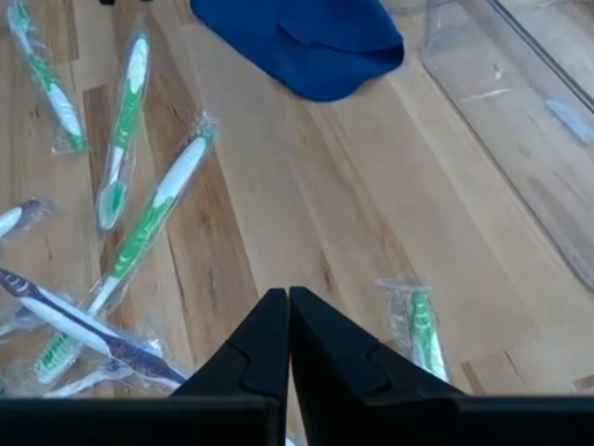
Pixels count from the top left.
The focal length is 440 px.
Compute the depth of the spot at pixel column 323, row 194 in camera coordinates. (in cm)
27.4 cm
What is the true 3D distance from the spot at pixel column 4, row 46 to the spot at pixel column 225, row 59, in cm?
19.9 cm
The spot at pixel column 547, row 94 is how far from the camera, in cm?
31.3 cm
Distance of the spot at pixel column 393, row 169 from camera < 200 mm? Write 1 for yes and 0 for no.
0
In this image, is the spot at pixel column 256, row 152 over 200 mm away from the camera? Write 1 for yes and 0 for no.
1
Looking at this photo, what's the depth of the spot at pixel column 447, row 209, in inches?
10.5 in
